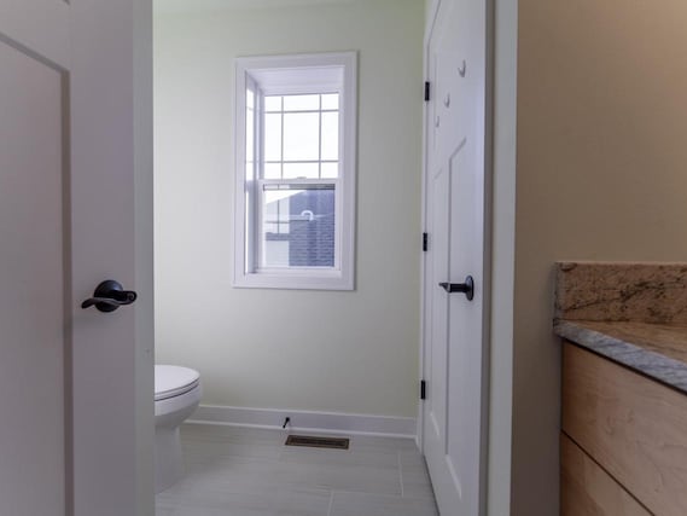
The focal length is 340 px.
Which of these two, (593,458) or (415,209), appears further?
(415,209)

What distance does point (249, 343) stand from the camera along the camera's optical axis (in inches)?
81.5

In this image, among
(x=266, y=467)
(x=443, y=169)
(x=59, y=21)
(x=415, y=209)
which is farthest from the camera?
(x=415, y=209)

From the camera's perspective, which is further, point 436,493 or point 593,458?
point 436,493

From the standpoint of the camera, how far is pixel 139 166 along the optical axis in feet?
3.02

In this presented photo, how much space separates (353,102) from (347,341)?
137 centimetres

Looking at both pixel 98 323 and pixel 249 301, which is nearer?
pixel 98 323

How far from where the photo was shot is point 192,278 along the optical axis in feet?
6.97

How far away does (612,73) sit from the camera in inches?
25.6

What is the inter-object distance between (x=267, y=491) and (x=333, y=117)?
6.60ft

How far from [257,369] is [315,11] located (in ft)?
6.91

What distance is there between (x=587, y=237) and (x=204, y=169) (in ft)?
6.61

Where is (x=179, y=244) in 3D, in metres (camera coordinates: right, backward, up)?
(-1.01, -2.13, 0.08)

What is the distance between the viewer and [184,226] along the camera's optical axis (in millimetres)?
2122

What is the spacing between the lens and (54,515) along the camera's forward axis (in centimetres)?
56

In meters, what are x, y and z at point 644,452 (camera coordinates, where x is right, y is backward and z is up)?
(0.41, -0.47, -0.27)

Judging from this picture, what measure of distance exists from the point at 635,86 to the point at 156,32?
2450mm

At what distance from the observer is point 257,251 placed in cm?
219

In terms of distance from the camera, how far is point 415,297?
1960mm

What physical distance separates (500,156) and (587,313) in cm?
37

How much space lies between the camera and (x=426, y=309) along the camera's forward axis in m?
1.75

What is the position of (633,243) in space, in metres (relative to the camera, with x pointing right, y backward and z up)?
(0.55, -0.65, 0.03)

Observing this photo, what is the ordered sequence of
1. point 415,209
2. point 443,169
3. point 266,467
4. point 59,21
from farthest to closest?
point 415,209
point 266,467
point 443,169
point 59,21
